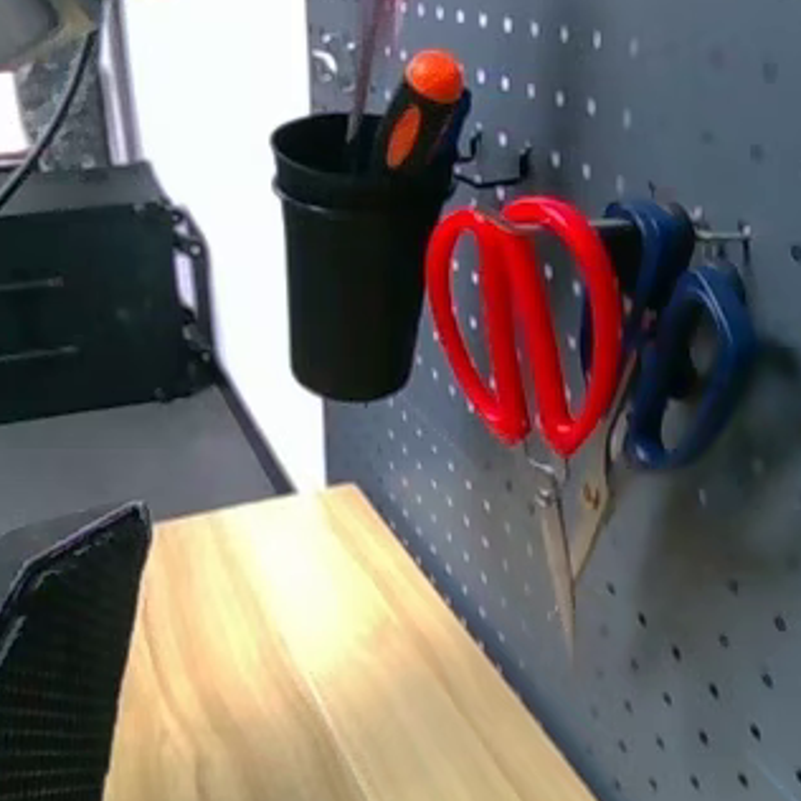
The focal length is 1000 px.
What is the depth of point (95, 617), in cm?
8.6
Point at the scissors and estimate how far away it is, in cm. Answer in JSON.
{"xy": [518, 310], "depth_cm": 33.4}
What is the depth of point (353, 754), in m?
0.494
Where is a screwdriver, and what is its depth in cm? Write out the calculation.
Location: (416, 128)
Endpoints: (404, 170), (443, 52)
Size in the image = √((443 − 404)² + (170 − 52)²) = 124 px
Real size ≈ 4.5 cm
Depth = focal length × real size / size in the image = 1000 × 4.5 / 124 = 36.3 cm
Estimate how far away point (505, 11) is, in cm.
40.8
